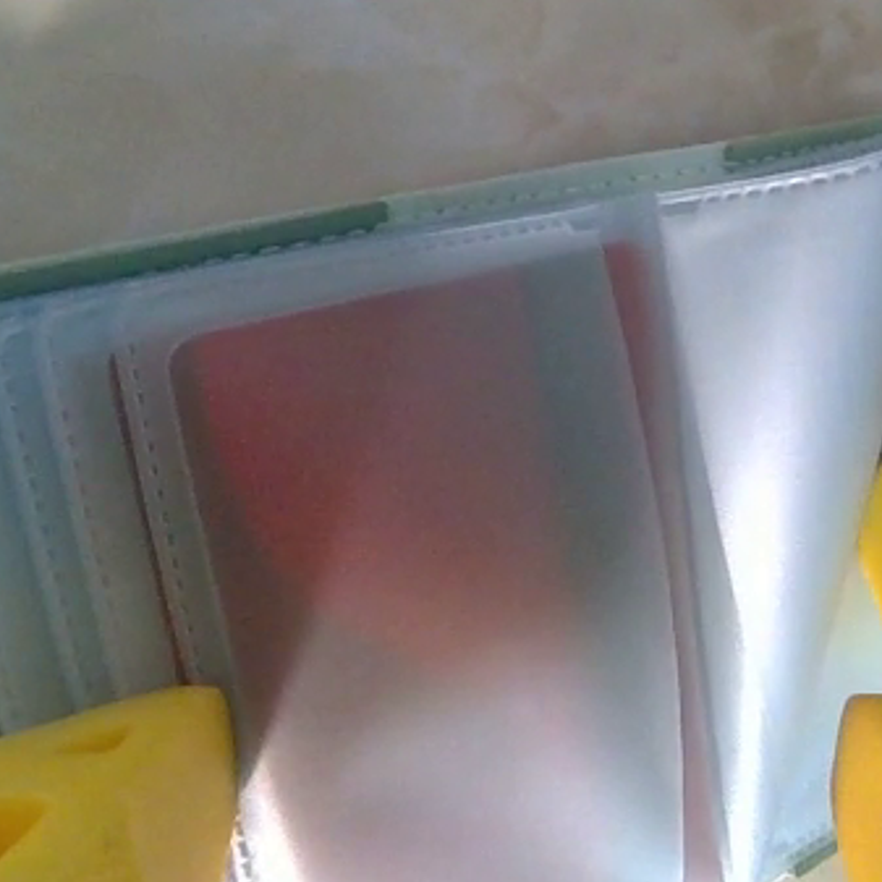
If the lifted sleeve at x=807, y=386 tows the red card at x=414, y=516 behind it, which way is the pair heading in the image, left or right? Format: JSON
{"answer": "right"}

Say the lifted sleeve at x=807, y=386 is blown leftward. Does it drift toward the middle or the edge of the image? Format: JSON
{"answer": "the middle"}

